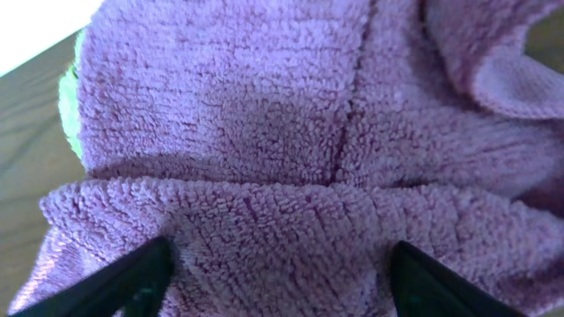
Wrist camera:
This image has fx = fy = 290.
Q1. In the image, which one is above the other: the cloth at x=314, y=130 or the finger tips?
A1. The cloth at x=314, y=130 appears above the finger tips in the image.

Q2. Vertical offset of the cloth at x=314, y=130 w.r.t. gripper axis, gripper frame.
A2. Approximately 4 cm up.

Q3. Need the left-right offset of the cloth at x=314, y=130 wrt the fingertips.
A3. Estimate: 1 cm right.

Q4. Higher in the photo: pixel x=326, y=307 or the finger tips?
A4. The finger tips are higher in the photo.

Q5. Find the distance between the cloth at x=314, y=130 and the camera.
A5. Roughly 9 cm.

